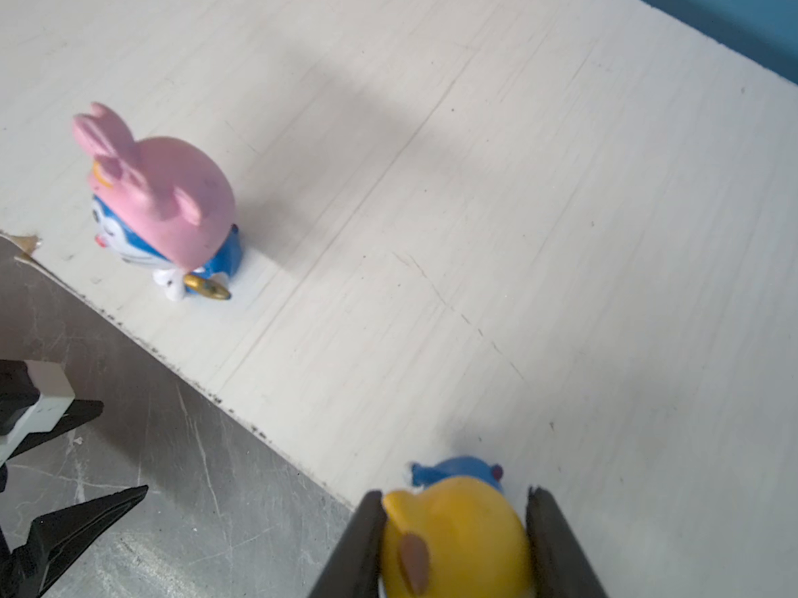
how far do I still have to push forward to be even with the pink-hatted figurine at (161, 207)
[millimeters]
Roughly 23mm ahead of the tips.
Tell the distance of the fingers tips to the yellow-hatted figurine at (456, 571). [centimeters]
Around 2.1cm to the yellow-hatted figurine at (456, 571).
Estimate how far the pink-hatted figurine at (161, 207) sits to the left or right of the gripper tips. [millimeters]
Roughly 60mm left.
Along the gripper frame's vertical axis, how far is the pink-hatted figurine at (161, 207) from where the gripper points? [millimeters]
You'd move 55mm up.
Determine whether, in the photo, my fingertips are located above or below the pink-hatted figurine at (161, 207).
In the photo, the fingertips are below the pink-hatted figurine at (161, 207).
